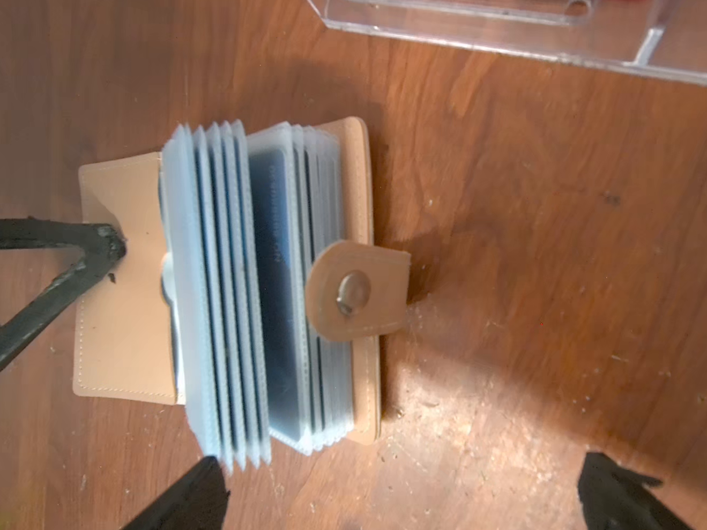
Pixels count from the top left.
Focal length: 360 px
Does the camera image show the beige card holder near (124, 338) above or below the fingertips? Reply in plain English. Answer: The beige card holder near (124, 338) appears above the fingertips in the camera image.
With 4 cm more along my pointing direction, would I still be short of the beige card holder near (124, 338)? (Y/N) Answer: Y
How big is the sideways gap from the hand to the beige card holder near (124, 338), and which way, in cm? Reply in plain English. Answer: For the beige card holder near (124, 338): 14.0 cm to the left.
